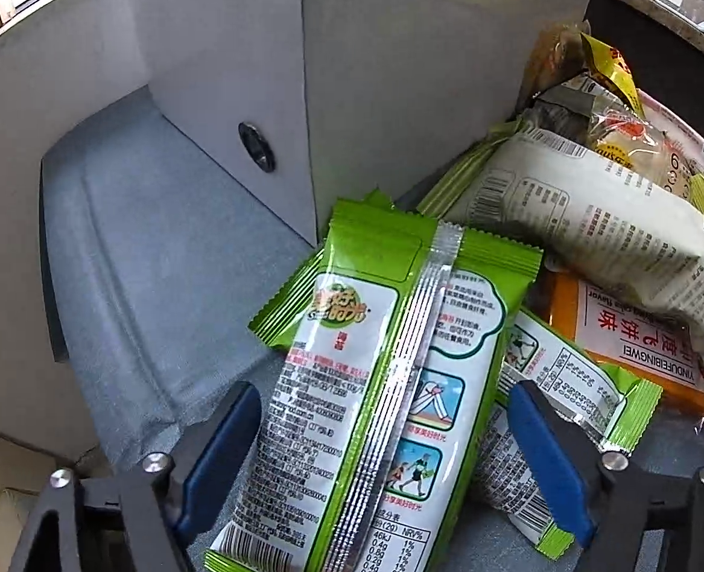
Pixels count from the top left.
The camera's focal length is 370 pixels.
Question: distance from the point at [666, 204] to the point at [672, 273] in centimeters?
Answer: 2.8 cm

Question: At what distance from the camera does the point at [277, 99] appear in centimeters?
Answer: 11.3 cm

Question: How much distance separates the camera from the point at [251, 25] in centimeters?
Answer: 9.5 cm

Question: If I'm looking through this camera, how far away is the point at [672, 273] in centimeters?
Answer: 10.2 cm

